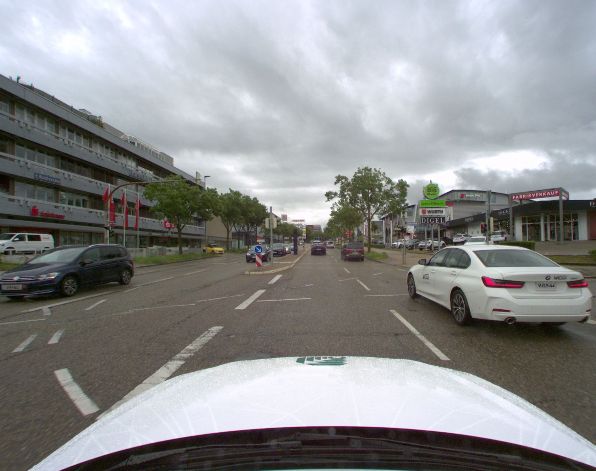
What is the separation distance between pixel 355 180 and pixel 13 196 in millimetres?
33226

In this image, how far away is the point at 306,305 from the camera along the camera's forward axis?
24.6 ft

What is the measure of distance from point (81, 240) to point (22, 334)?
41890 mm

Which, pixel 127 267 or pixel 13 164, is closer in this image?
pixel 127 267

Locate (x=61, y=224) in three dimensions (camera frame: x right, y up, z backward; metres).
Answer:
(-27.32, 1.26, -37.48)

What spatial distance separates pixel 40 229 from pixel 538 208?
53696mm

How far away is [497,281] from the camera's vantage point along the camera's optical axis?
432 centimetres

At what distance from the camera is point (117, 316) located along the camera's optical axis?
6829 millimetres

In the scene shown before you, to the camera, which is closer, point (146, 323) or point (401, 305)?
point (146, 323)

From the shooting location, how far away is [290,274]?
14.8 meters

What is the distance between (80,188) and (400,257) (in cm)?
3873

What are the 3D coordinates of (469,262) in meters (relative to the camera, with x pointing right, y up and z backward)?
(3.13, -0.48, -5.32)

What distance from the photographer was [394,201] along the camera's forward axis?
3009cm

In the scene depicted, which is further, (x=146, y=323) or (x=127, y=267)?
(x=127, y=267)

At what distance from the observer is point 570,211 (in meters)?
34.0

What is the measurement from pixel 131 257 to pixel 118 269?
1.18m

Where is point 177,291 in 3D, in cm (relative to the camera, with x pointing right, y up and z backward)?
(-381, -179, -1000)

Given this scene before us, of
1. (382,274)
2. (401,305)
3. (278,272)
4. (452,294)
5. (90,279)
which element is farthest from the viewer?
(278,272)

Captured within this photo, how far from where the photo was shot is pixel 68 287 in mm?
10047

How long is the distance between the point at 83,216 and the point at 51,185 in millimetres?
4675

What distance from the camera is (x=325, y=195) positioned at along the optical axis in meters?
36.3

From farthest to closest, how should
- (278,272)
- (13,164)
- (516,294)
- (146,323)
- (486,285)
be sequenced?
(13,164), (278,272), (146,323), (486,285), (516,294)

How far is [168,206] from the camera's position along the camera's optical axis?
32.1 m
